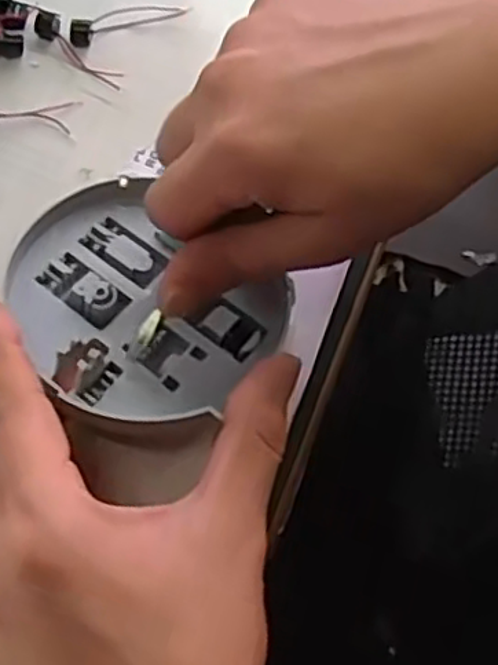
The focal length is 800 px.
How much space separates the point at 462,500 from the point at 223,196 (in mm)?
231

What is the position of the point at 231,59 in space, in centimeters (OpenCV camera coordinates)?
(-0.5, -8.6, 24.5)

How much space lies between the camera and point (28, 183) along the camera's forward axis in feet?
1.093

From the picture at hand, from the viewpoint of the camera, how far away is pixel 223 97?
0.796 ft

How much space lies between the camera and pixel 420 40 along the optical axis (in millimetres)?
237

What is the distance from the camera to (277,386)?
0.886 feet

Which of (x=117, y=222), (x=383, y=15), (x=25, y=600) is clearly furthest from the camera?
(x=117, y=222)

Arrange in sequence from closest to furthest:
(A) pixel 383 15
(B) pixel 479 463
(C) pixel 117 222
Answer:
(A) pixel 383 15 < (C) pixel 117 222 < (B) pixel 479 463

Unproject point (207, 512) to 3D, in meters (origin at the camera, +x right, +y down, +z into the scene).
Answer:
(-0.013, 0.052, 0.247)

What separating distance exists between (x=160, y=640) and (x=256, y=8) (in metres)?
0.195

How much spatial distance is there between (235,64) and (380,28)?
0.146 ft

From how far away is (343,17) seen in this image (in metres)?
0.246

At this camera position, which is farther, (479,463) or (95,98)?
(479,463)

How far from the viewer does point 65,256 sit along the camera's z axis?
1.007 feet

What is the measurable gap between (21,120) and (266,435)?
18.0cm

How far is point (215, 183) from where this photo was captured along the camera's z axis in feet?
0.805

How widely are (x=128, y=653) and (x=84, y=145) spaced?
8.18 inches

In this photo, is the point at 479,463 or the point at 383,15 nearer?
the point at 383,15

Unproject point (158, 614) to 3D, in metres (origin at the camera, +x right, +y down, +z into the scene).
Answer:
(-0.025, 0.075, 0.227)

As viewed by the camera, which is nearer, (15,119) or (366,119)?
(366,119)

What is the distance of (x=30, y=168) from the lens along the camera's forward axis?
33.5cm

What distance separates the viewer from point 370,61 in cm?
23.5

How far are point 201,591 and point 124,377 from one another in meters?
0.079
